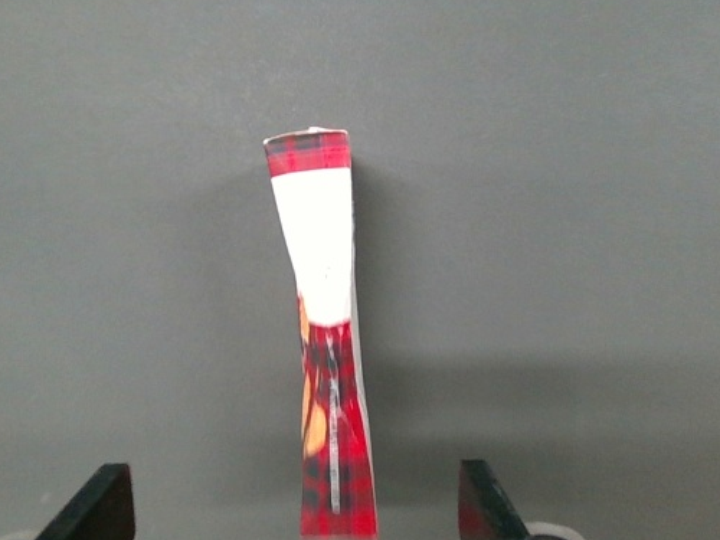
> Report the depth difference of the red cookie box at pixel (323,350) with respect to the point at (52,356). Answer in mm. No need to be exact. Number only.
-100
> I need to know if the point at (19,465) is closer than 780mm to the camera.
Yes
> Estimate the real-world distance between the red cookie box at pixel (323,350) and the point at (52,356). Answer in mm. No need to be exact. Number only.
223
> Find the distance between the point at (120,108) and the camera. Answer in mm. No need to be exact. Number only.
362
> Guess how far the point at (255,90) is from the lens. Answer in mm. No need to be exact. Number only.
361
